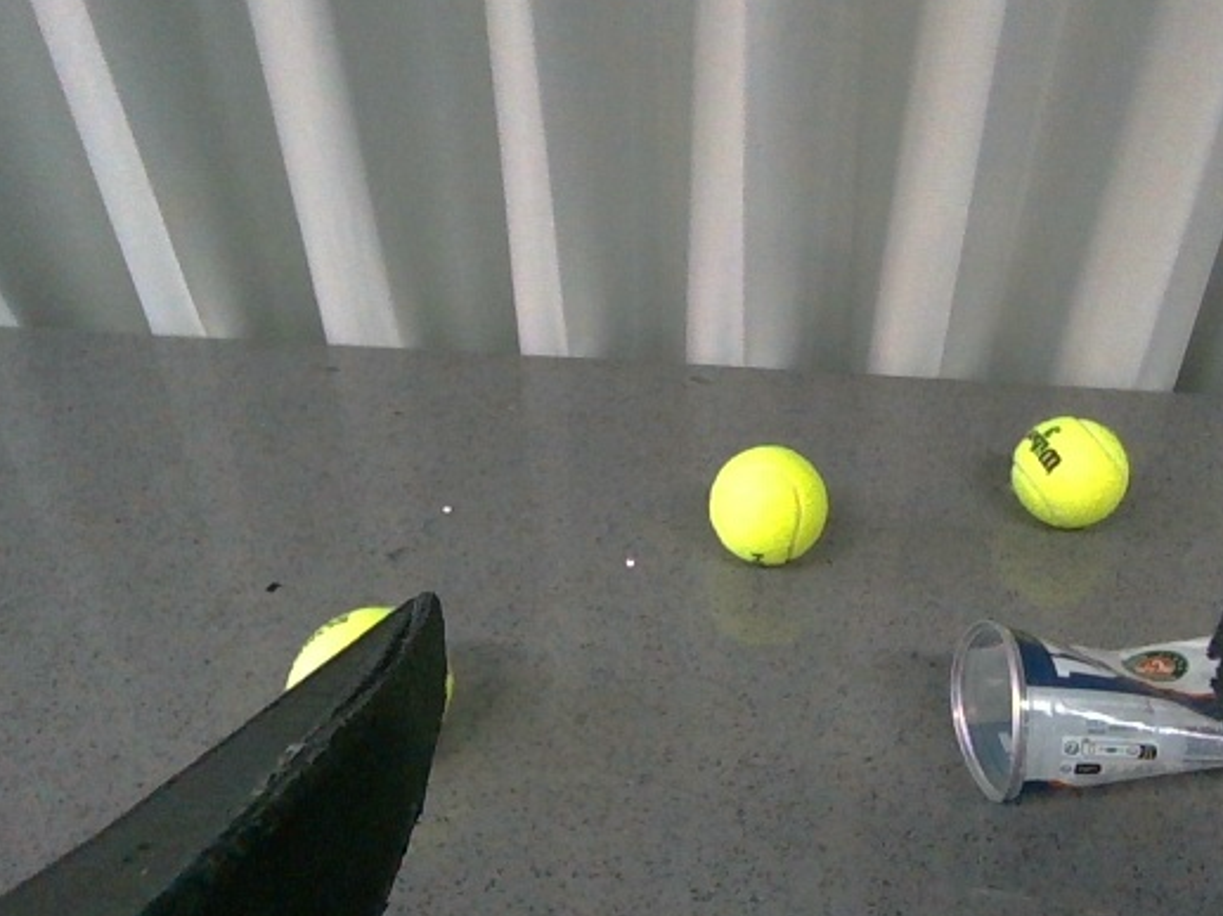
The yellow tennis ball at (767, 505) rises 2.3 in from the table.
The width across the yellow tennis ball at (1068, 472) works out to 2.6 in.
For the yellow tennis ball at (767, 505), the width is 2.6 in.
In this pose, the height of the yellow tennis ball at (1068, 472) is 2.4 in.
